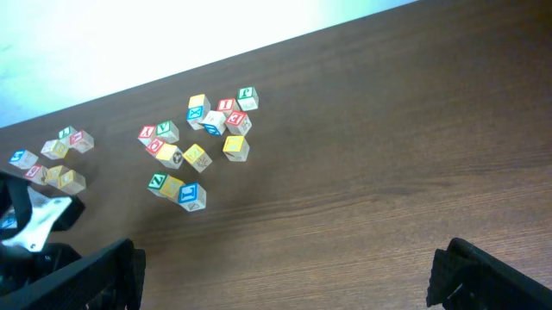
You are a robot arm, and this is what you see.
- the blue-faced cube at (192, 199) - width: 3.8 centimetres.
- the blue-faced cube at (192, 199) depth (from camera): 41.3 centimetres.
